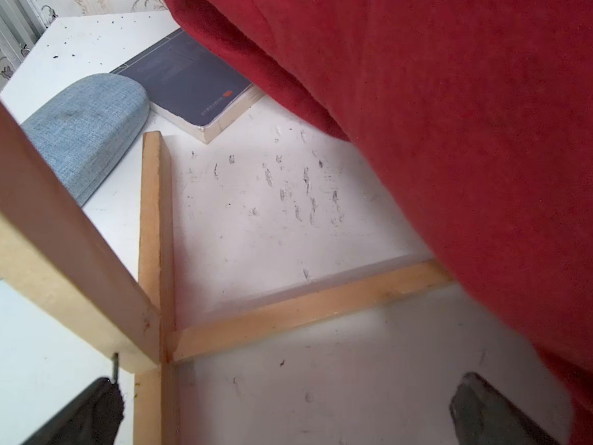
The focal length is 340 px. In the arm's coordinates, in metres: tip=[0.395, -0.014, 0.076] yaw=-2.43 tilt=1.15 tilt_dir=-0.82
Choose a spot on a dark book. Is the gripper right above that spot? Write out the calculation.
Dark book: at (197, 90)
Going straight down, the gripper lands at: (302, 428)
Gap right in the picture ≈ -0.075 m
Gap up in the picture ≈ 0.214 m
Picture right, in the arm's axes = (cos(yaw), sin(yaw)) = (cos(-2.43), sin(-2.43)) = (-0.757, -0.653)
Picture up, in the arm's axes = (-sin(yaw), cos(yaw)) = (0.653, -0.757)
Move = gap right * picture right + gap up * picture up = -0.075 * (-0.757, -0.653) + 0.214 * (0.653, -0.757) = (0.197, -0.113) m
Goal = tip + move = (0.395, -0.014) + (0.197, -0.113) = (0.592, -0.127) m
Distance to move = sqrt(0.197^2 + (-0.113)^2) = 0.227 m
Lined up (within 0.02 m)? 0.227 >= 0.02, so no
